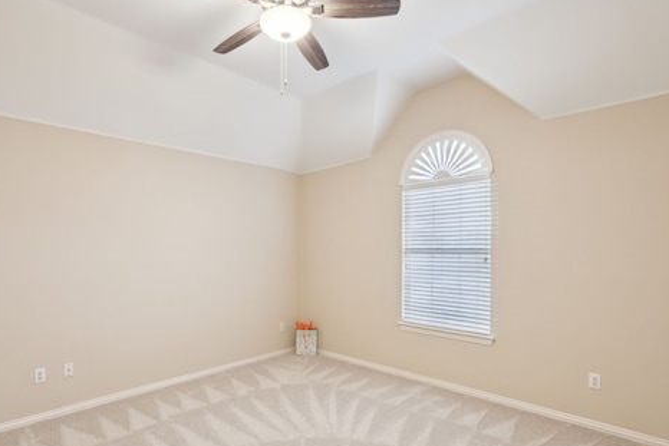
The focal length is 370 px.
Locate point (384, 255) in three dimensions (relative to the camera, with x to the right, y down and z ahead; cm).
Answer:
(54, 39, 423)

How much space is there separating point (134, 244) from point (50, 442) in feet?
5.59

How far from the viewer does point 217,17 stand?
8.71ft

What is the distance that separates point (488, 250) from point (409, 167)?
1180 mm

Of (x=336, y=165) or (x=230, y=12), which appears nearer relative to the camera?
(x=230, y=12)

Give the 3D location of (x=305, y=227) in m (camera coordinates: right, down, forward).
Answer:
(-0.43, 0.07, 5.04)

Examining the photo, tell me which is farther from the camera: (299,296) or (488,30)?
(299,296)

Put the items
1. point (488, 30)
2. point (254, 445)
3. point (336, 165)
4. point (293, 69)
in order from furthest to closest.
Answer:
point (336, 165) → point (293, 69) → point (488, 30) → point (254, 445)

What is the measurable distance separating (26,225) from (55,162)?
0.57m

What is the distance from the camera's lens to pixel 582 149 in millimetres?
3105

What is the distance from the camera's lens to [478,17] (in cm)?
282

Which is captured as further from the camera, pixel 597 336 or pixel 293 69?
pixel 293 69

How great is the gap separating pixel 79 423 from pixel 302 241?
3.15 m

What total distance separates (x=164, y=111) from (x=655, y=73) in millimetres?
3758

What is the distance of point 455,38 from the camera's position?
3029mm

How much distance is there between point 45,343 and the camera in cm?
278

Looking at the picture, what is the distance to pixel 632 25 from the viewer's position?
8.38ft

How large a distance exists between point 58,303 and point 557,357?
414 centimetres

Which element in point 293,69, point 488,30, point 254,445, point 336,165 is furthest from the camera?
point 336,165

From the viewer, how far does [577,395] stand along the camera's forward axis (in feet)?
9.77

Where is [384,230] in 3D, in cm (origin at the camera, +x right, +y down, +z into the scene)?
(53, 9, 425)

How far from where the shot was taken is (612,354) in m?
2.88

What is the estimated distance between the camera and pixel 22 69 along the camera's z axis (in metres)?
2.51
